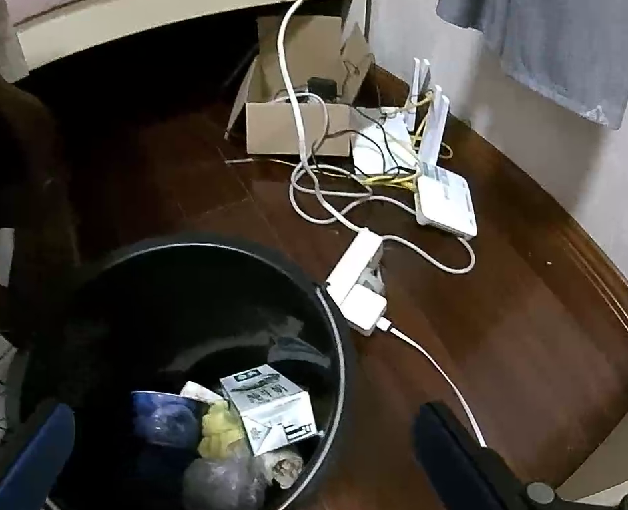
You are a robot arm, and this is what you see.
Of the cardboard box located at (270, 129) and the bin located at (341, 353), the more distant from the viewpoint is the cardboard box.
The scene depth at the surface at (473, 114) is 0.75 meters.
Between the carton located at (272, 407) and the router located at (445, 200), the object deeper in the scene is the router.
Depth-wise, of the power strip located at (361, 280) and the surface at (62, 382), the nearer is the surface at (62, 382).
Comparing how far the surface at (515, 273) and the surface at (374, 85) are from the camera, the nearer is the surface at (515, 273).
Between the surface at (204, 110) and the surface at (593, 312), the lens is nearest to the surface at (593, 312).
